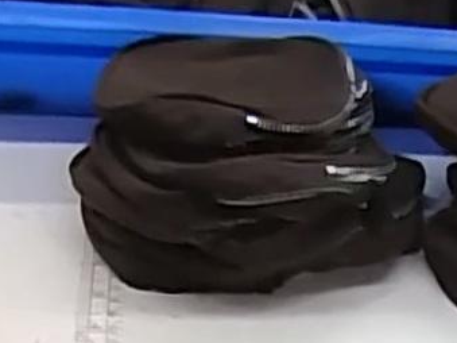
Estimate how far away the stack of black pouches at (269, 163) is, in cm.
49.8
